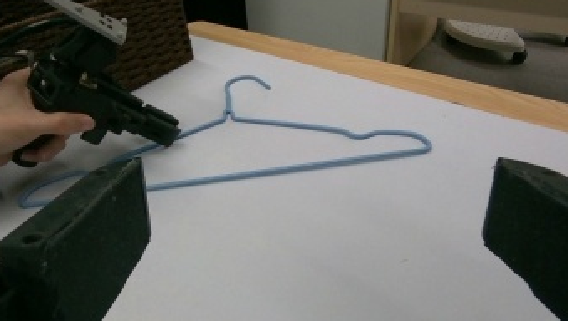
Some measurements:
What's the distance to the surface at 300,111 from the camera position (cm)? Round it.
around 42 cm

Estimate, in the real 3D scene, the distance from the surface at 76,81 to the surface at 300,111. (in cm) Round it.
around 23 cm

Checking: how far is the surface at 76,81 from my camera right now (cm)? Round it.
around 31 cm

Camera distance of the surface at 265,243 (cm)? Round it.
around 28 cm

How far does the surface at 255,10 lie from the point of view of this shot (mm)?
around 1786 mm

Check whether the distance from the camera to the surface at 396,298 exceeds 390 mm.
nope

